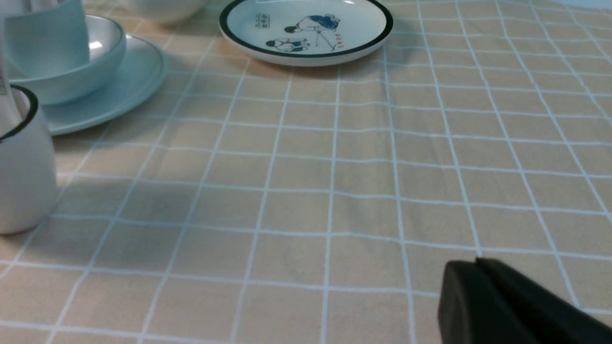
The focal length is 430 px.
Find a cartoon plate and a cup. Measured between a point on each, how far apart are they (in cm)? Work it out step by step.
Cartoon plate: pixel (307, 32), depth ~ 49.7 cm
Cup: pixel (28, 184), depth ~ 25.9 cm
Gap in the image plane ~ 23.6 cm
Depth gap = 49.7 - 25.9 = 23.8 cm
Total distance = sqrt(gap in the image plane**2 + depth gap**2) = sqrt(23.6**2 + 23.8**2) = 33.5 cm
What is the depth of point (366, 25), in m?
0.501
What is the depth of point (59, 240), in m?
0.280
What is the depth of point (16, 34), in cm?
33.0
